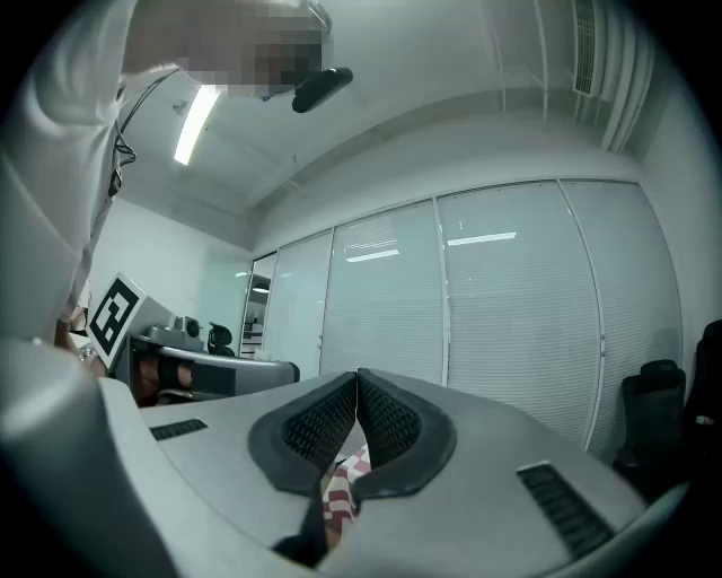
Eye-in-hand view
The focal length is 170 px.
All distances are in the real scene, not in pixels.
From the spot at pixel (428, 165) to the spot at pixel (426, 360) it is 1.70 m.
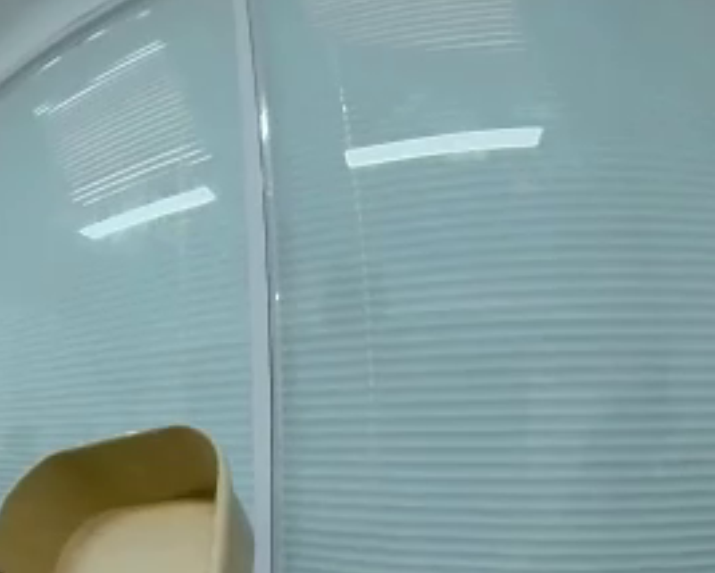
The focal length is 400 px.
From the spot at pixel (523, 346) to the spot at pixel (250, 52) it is 0.77 m.
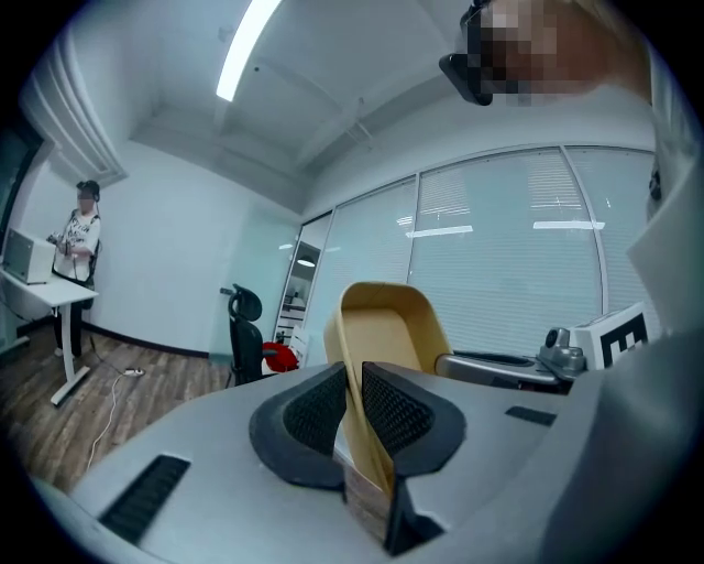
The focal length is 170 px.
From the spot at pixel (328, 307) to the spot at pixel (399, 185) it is 1.25 m.
